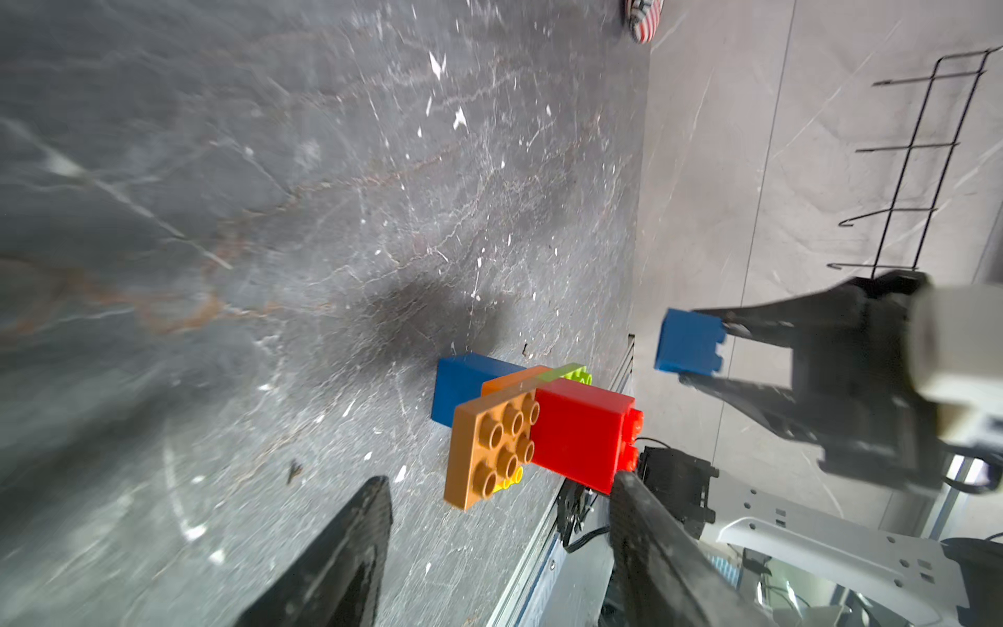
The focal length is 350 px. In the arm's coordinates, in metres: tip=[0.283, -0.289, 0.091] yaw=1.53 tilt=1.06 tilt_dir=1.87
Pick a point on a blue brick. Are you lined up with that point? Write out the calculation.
Blue brick: pixel (691, 338)
Spot straight below the gripper: (328, 424)
Offset right in the image ≈ 0.148 m
Offset up in the image ≈ 0.012 m
Image right, in the arm's axes = (cos(yaw), sin(yaw)) = (cos(1.53), sin(1.53)) = (0.041, 0.999)
Image up, in the arm's axes = (-sin(yaw), cos(yaw)) = (-0.999, 0.041)
Move = offset right · image right + offset up · image up = 0.148 · (0.041, 0.999) + 0.012 · (-0.999, 0.041) = (-0.006, 0.148) m
Target = tip + move = (0.283, -0.289) + (-0.006, 0.148) = (0.277, -0.141) m
Distance to move = √((-0.006)² + 0.148²) = 0.148 m
Lined up (within 0.02 m)? 0.148 ≥ 0.02, so no
